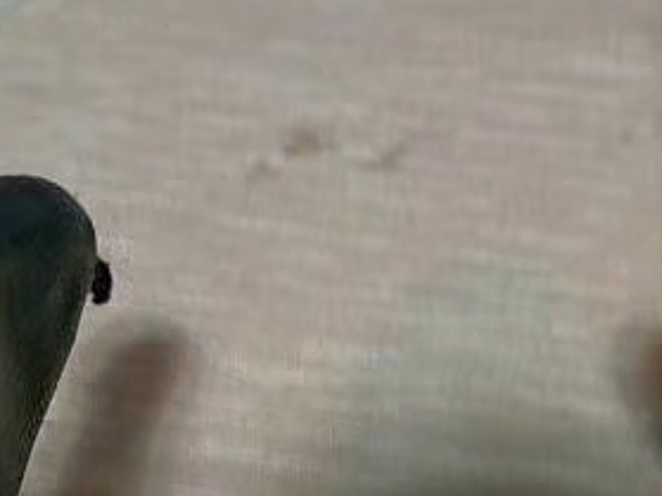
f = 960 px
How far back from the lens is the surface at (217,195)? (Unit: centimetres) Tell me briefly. Relative to the camera, the surface at (217,195) sits at a depth of 17.8cm.
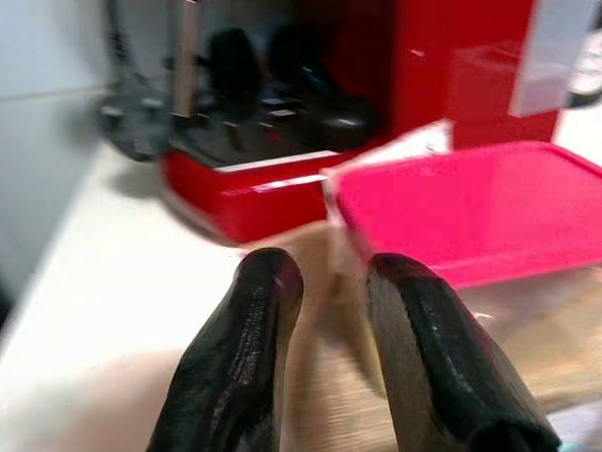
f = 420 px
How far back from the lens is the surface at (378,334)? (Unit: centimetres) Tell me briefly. Relative to the camera, the surface at (378,334) sits at a depth of 9.5cm.
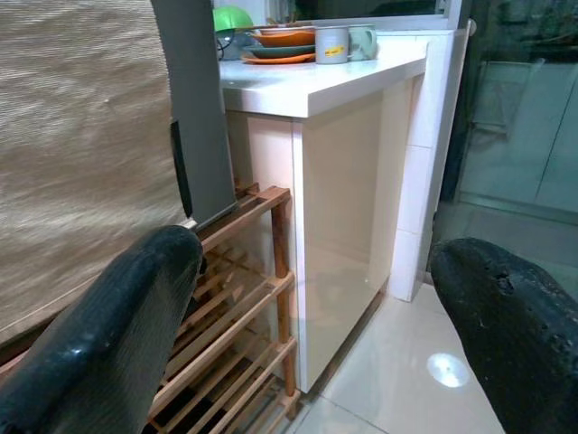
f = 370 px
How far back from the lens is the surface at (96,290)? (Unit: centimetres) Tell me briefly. Relative to the camera, the surface at (96,290) sits at a depth of 6.6cm.
